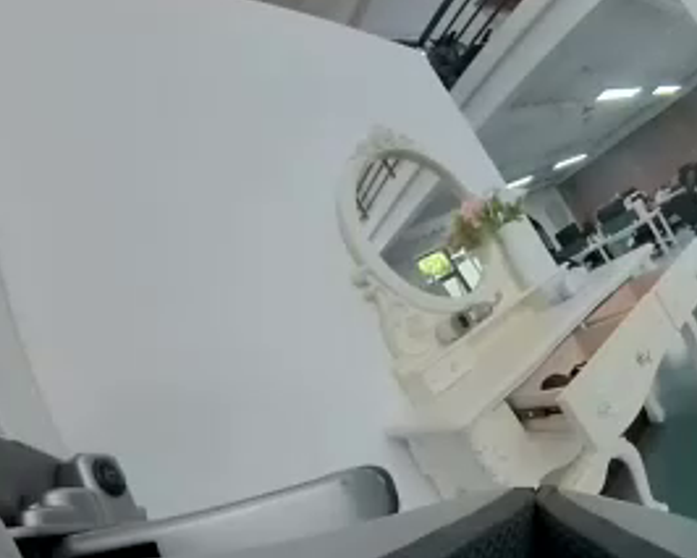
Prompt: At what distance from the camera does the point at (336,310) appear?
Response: 116.1 cm

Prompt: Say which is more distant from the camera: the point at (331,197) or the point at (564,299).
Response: The point at (331,197)

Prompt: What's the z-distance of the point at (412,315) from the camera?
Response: 119.4 cm

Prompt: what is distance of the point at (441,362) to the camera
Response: 103.6 cm

